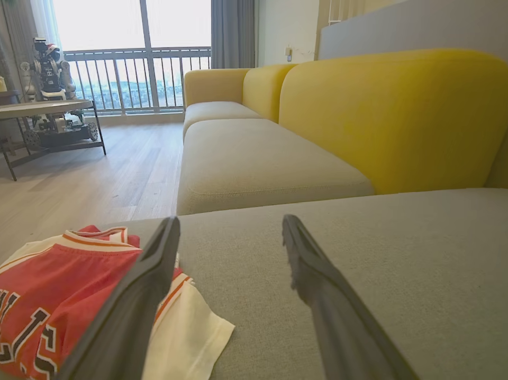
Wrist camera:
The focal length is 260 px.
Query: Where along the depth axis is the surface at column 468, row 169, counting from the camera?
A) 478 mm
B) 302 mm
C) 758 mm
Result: C) 758 mm
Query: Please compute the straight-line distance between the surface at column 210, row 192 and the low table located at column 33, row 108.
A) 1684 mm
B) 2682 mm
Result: A) 1684 mm
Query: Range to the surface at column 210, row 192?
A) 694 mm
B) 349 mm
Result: A) 694 mm
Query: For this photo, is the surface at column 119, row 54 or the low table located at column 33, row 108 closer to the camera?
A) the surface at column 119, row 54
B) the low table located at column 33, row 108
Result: B) the low table located at column 33, row 108
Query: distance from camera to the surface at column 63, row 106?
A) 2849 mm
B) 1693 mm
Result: B) 1693 mm
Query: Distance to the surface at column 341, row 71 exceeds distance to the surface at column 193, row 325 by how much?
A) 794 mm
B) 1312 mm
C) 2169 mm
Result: A) 794 mm
